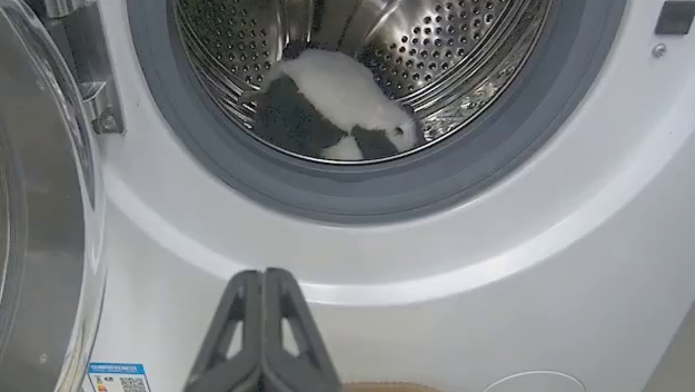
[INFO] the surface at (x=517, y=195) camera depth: 47.0 cm.
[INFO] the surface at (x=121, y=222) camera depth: 44.7 cm.
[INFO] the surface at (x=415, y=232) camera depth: 48.6 cm.
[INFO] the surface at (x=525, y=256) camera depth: 48.8 cm.
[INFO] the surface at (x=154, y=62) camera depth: 39.8 cm.
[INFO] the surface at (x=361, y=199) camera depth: 47.2 cm.
